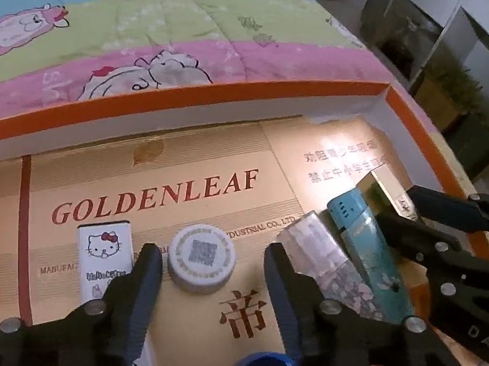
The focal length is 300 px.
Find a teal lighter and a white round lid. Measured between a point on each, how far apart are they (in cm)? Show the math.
Teal lighter: at (367, 248), depth ≈ 13.3 cm
White round lid: at (202, 264), depth ≈ 11.8 cm
Gap in the image plane ≈ 8.3 cm
Depth gap = 13.3 − 11.8 = 1.5 cm
Total distance = √(gap in the image plane² + depth gap²) = √(8.3² + 1.5²) = 8.4 cm
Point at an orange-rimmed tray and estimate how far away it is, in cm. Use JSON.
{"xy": [219, 102], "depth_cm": 16.6}
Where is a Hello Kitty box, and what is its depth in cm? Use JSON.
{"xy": [104, 262], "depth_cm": 10.9}
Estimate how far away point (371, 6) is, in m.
1.255
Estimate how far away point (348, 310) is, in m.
0.072
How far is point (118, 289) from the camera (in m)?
0.087
